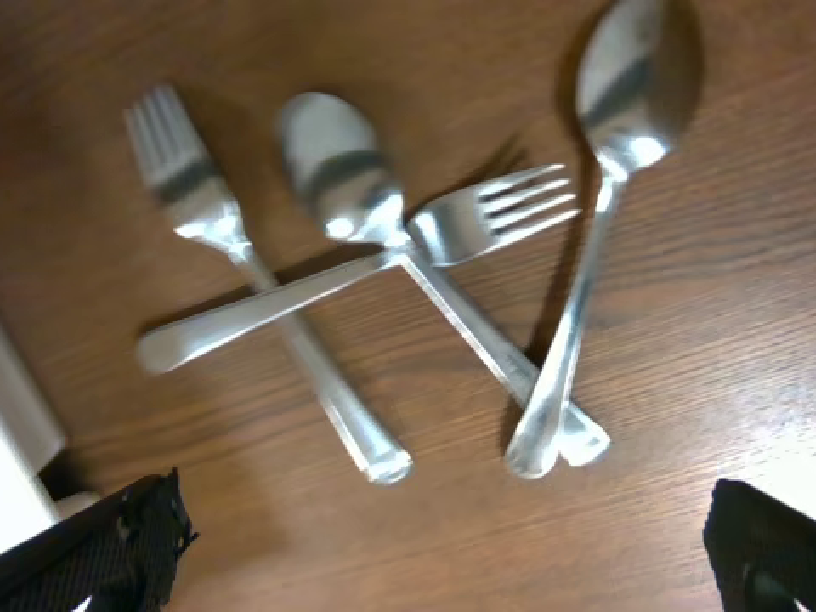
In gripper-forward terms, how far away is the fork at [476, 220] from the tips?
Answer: roughly 138 mm
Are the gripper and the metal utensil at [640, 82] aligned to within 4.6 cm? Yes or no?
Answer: no
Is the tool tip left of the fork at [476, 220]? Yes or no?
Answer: yes
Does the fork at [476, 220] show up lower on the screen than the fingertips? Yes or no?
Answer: no
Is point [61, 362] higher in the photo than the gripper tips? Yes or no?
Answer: yes
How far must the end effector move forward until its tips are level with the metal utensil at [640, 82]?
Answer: roughly 136 mm
